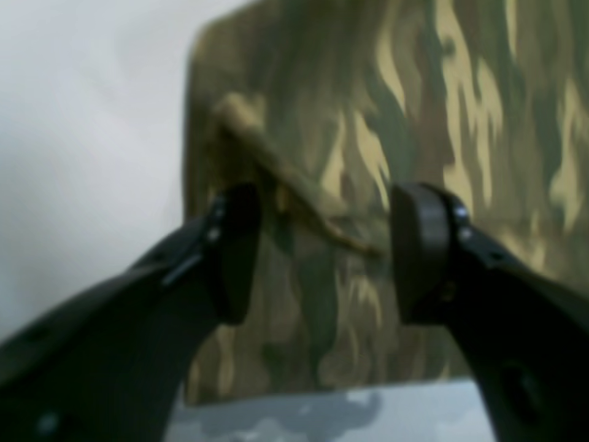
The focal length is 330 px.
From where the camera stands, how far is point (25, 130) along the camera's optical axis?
0.470 ft

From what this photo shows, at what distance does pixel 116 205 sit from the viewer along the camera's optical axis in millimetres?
146

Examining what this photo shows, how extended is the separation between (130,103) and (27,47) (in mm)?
43

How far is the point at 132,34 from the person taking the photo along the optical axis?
14.8 centimetres

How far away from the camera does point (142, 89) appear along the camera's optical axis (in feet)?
0.485

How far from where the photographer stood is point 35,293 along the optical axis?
0.145 m

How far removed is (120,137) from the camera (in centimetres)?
14.6

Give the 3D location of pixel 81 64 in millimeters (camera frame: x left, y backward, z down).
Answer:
(86, -146, -64)

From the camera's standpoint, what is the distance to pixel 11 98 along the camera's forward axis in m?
0.143

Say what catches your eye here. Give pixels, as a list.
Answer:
- shirt (546, 123)

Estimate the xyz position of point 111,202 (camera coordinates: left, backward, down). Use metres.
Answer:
(0.074, -0.145, -0.007)

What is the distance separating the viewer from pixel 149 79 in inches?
5.83
